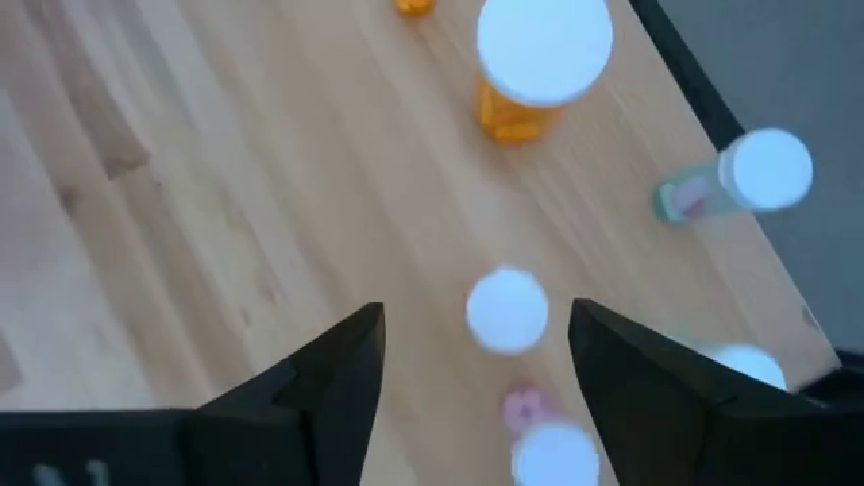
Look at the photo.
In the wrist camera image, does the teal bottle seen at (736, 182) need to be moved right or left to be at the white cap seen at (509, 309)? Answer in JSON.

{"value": "left"}

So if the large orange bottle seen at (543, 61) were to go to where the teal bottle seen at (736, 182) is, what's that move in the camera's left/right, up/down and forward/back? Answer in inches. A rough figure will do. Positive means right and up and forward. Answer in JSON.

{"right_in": 3, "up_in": -2, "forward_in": 0}

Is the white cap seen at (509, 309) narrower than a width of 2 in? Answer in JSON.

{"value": true}

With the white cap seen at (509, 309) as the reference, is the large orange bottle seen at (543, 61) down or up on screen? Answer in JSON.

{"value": "up"}

